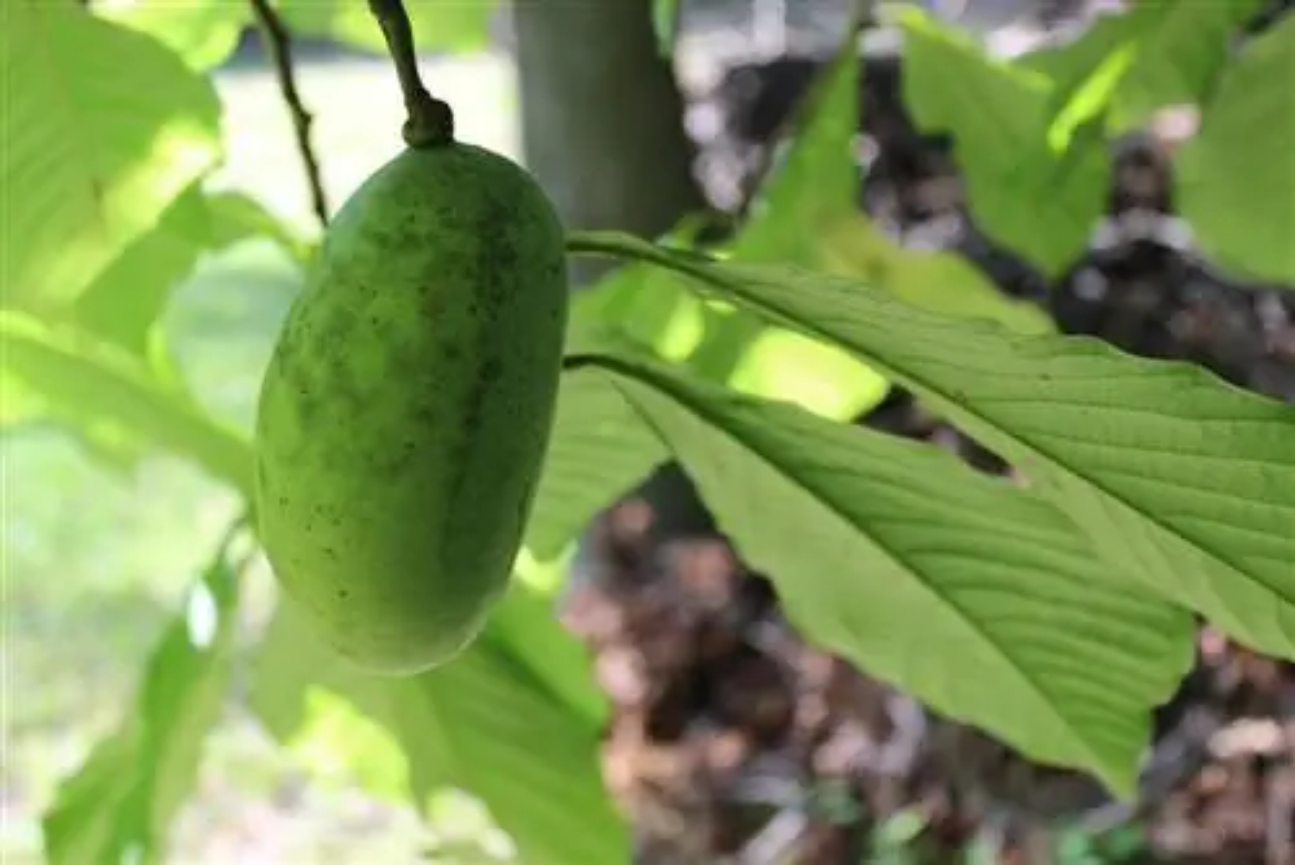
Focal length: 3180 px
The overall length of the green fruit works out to 9.6 centimeters.
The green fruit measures 5.2 centimeters across.
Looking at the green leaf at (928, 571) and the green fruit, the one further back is the green leaf.
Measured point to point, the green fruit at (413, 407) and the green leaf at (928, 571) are 21.7 centimeters apart.
